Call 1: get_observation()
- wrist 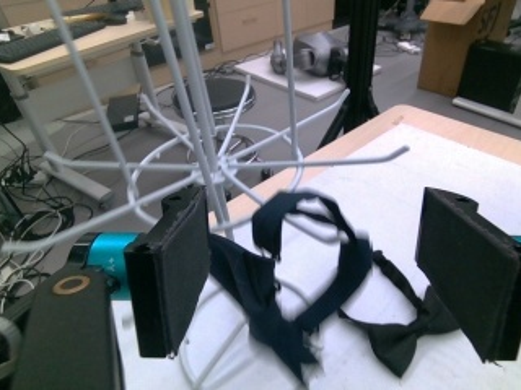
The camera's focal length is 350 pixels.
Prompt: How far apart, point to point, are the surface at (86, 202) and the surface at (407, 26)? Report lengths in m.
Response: 2.97 m.

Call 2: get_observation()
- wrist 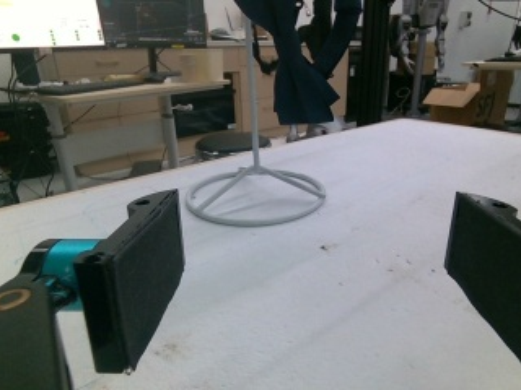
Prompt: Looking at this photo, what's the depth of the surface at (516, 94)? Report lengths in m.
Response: 3.18 m.

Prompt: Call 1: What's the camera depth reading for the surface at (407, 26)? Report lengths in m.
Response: 3.07 m.

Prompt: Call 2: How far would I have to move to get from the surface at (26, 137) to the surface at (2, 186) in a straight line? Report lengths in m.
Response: 1.14 m.

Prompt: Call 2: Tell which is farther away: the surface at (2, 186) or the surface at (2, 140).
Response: The surface at (2, 140).

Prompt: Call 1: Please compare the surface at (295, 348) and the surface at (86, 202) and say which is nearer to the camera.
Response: The surface at (295, 348).

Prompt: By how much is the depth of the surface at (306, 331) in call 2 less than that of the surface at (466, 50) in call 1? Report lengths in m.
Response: 1.70 m.

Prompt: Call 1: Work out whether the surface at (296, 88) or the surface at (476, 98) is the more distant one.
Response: The surface at (296, 88).

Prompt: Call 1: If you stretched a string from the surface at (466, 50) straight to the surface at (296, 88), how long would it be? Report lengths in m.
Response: 0.99 m.

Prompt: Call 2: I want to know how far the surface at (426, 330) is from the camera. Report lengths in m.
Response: 0.18 m.

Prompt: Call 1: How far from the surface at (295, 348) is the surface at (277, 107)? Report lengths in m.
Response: 2.13 m.

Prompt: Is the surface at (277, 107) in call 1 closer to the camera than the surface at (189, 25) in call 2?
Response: No.

